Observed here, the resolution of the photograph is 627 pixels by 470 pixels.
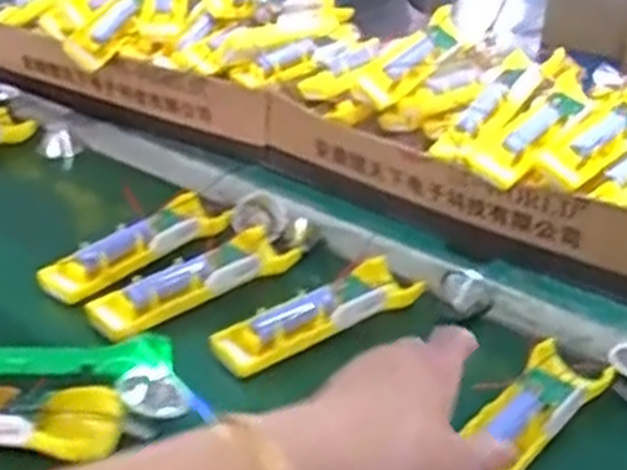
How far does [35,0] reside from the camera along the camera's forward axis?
101.3cm

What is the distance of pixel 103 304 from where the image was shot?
66.4 centimetres

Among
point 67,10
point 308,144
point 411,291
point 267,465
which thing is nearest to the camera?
point 267,465

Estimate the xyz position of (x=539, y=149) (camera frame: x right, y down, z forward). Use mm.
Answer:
(183, -69, 721)

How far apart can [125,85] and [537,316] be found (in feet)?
1.601

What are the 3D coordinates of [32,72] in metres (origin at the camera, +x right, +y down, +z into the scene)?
(-0.309, -0.180, 1.010)

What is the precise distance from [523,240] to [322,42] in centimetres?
31.6

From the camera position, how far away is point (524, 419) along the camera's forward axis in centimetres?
54.9

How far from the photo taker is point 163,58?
3.024 ft

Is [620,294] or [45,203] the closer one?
[620,294]

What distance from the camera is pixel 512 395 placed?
56.9 cm

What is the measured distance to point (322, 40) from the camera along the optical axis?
928mm

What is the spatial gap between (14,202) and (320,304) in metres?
0.461

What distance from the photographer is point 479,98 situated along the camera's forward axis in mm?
781

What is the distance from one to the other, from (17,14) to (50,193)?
0.201 meters

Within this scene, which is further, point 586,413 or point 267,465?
point 586,413

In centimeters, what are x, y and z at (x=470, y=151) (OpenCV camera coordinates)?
(13.2, -7.0, 75.3)

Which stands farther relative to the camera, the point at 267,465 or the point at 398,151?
the point at 398,151

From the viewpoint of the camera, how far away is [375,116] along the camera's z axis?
846mm

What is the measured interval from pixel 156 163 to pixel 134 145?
3.9cm

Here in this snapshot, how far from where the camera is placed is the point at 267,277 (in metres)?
0.717

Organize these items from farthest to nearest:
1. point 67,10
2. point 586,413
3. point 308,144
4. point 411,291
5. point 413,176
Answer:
1. point 67,10
2. point 308,144
3. point 413,176
4. point 411,291
5. point 586,413

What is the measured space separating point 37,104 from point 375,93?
40.1 centimetres
